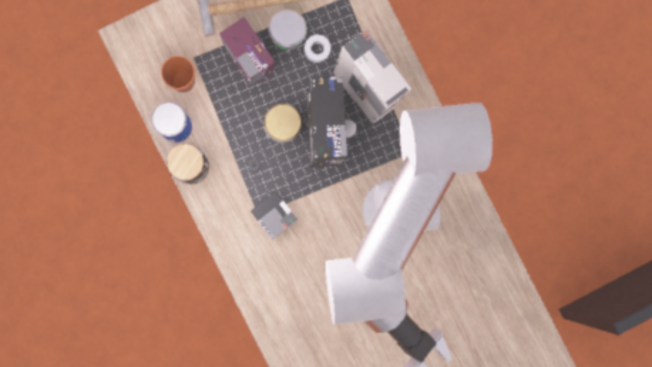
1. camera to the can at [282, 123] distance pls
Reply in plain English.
Somewhere near 5.0 feet.
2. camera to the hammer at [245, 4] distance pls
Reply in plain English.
Somewhere near 5.1 feet.
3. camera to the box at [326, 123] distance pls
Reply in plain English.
Somewhere near 4.5 feet.
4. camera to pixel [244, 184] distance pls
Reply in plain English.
Somewhere near 5.1 feet.
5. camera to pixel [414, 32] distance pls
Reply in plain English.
Somewhere near 8.4 feet.
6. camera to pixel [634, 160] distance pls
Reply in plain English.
Somewhere near 8.4 feet.
